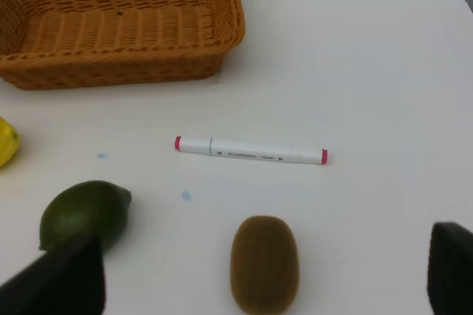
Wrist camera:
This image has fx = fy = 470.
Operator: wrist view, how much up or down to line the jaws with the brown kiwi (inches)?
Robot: down: 6
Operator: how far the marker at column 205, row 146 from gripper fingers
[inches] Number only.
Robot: 14
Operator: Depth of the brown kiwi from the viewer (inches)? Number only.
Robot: 14
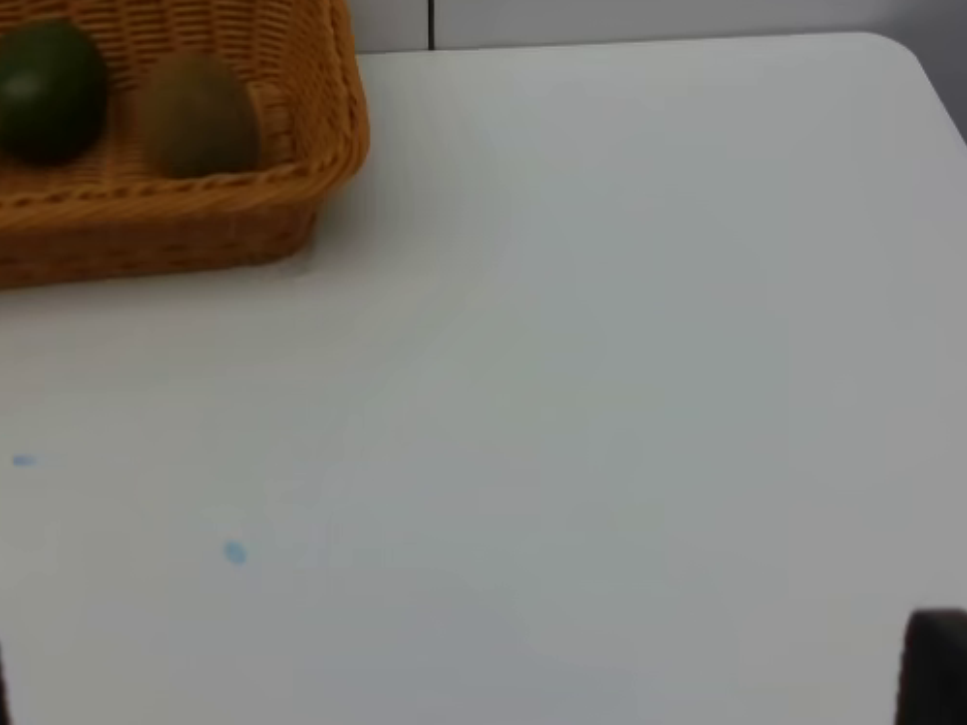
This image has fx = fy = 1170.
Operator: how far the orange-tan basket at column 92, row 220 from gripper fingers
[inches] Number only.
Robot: 16
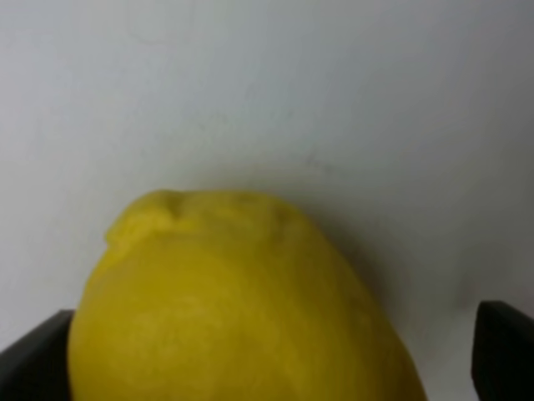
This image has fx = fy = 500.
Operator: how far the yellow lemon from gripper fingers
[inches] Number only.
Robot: 2
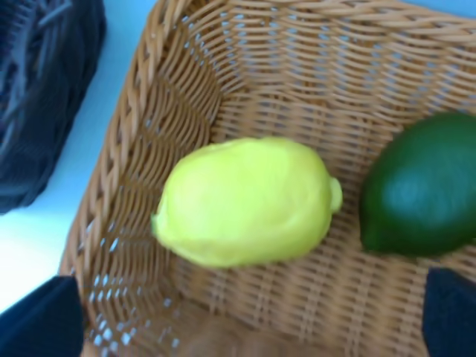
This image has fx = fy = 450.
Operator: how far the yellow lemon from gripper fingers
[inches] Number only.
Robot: 3
